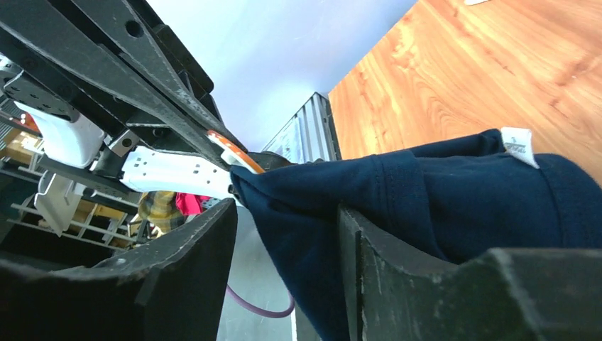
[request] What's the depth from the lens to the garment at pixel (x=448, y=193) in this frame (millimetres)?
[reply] I'd say 136 millimeters.
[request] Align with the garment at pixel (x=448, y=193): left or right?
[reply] Should be right.
